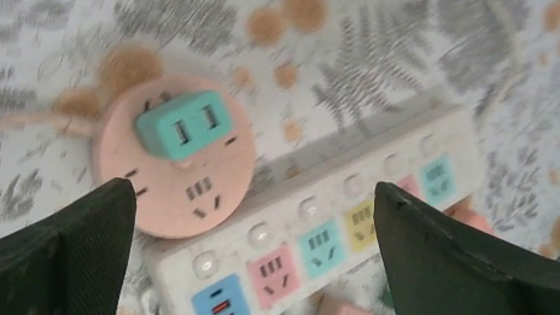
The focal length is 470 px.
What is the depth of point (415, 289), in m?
0.11
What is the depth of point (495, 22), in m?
0.47
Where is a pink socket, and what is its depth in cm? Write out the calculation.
Location: (222, 165)
Opposite edges: (127, 93), (229, 214)
Span in the image = sqrt((229 - 127)^2 + (214 - 93)^2) = 158 px
Physical span ≈ 10.0 cm
Distance = focal length * physical span / span in the image = 470 * 10.0 / 158 = 29.7 cm
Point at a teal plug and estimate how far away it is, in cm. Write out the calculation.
Location: (179, 128)
Opposite edges: (144, 145), (224, 105)
Span in the image = sqrt((224 - 144)^2 + (145 - 105)^2) = 89 px
Physical span ≈ 5.0 cm
Distance = focal length * physical span / span in the image = 470 * 5.0 / 89 = 26.4 cm
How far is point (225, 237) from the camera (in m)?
0.30
